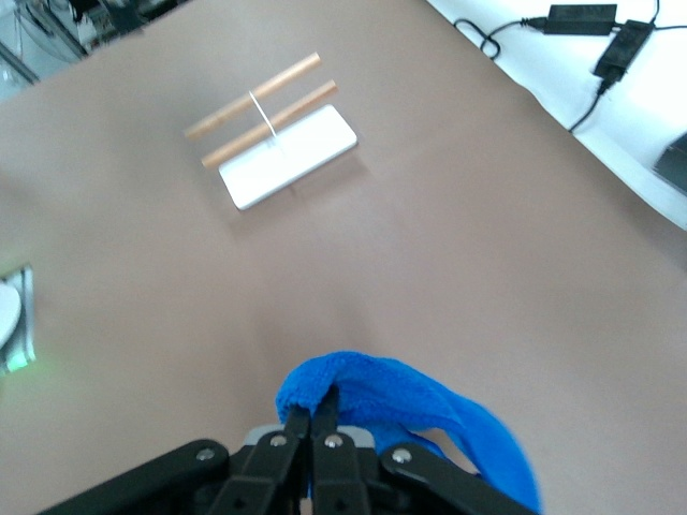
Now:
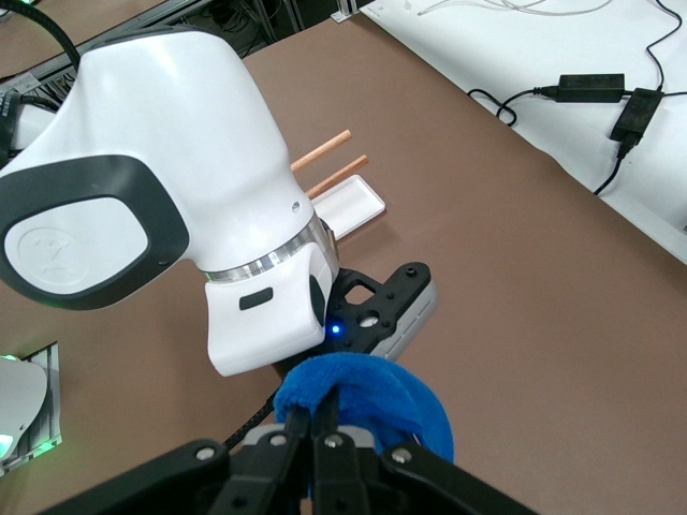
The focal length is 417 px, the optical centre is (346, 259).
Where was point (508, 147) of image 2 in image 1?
[488, 81]
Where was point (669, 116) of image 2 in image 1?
[657, 51]
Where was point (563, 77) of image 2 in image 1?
[553, 7]
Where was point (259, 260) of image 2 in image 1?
moved
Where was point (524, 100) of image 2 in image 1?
[510, 32]
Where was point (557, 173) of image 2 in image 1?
[534, 109]
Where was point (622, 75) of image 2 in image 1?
[614, 6]
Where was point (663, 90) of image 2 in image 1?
[656, 23]
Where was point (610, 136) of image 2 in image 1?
[593, 71]
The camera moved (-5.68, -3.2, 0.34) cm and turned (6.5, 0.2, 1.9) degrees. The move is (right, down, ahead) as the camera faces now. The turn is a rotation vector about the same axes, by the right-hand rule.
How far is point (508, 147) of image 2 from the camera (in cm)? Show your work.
In image 1: (488, 81)
Lens distortion: small
Corrected for the turn = (488, 81) rotated by (-6.5, -0.2, -1.9) degrees = (476, 130)
Disparity in x = 476 − 508 = -32 px
Pixels from centre = 476 − 346 = 130 px
Depth = (focal length × move right − pixels from centre × move ahead) ÷ disparity = (417 × (-5.68) − 130 × 0.34) ÷ (-32) = (-2368.56 − 44.2) ÷ (-32) = -2412.76 ÷ (-32) = 75.4 cm
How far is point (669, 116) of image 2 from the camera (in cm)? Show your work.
In image 1: (657, 51)
Lens distortion: small
Corrected for the turn = (657, 51) rotated by (-6.5, -0.2, -1.9) degrees = (634, 98)
Disparity in x = 634 − 669 = -35 px
Pixels from centre = 634 − 346 = 288 px
Depth = (focal length × move right − pixels from centre × move ahead) ÷ disparity = (417 × (-5.68) − 288 × 0.34) ÷ (-35) = (-2368.56 − 97.92) ÷ (-35) = -2466.48 ÷ (-35) = 70.5 cm
